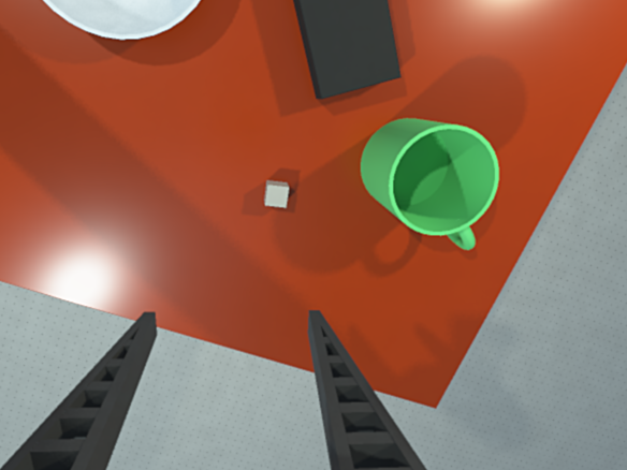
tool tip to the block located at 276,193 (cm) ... 22
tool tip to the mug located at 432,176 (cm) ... 30
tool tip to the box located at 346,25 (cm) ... 26
